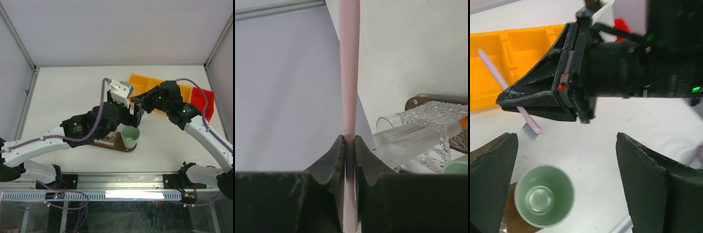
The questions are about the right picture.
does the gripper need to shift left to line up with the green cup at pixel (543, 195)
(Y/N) Y.
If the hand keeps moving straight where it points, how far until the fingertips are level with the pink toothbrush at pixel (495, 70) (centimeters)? 12.8 centimeters.
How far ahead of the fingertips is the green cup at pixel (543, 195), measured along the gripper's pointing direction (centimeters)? 5.7 centimeters.
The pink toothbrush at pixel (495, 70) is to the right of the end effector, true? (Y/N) N.
